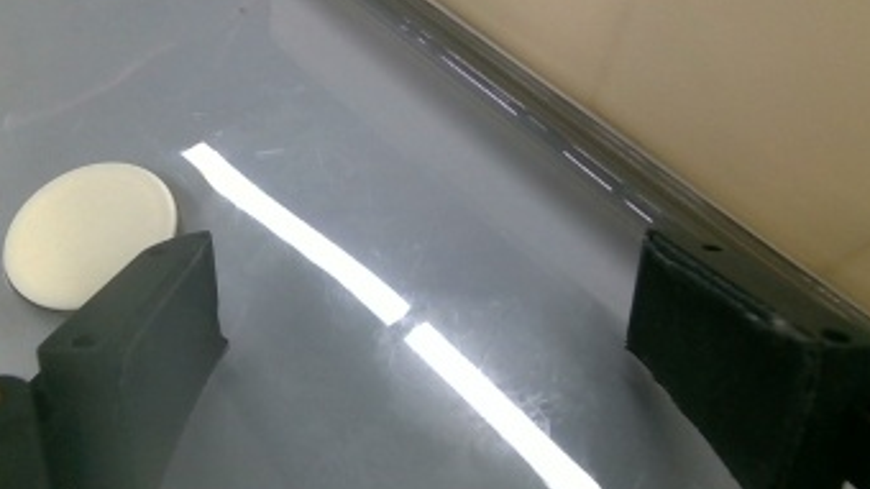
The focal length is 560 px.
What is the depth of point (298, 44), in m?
0.149
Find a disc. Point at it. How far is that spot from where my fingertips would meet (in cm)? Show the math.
Where the fingertips would meet: at (419, 272), depth ≈ 11.2 cm
Disc: at (90, 231), depth ≈ 11.6 cm
Ahead = object depth - fingertip depth = 11.6 - 11.2 = 0.4 cm
Right of the fingertips ≈ -6.9 cm
Down from the fingertips ≈ -0.8 cm
Straight-line distance = √(ahead² + right² + down²) = √(0.4² + (-6.9)² + (-0.8)²) = 7.0 cm
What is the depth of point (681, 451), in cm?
9.6
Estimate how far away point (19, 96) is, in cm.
14.1
